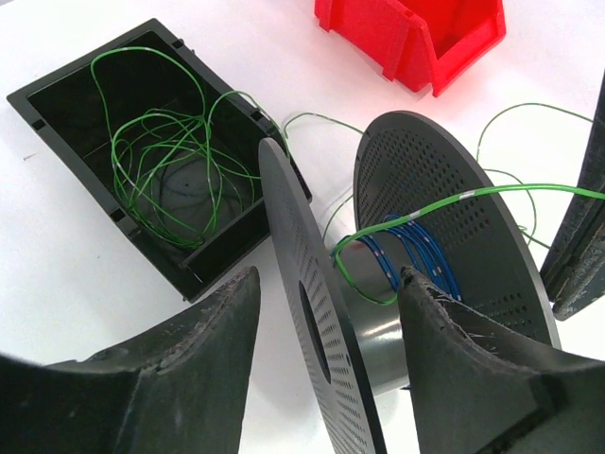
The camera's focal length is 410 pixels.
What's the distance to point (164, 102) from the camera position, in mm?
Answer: I'd say 373mm.
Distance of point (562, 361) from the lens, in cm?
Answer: That's 6.3cm.
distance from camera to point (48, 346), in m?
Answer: That's 0.302m.
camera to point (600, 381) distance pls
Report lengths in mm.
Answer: It's about 39mm away.
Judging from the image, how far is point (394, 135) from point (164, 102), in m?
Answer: About 0.256m apart.
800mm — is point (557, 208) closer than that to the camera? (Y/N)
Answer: Y
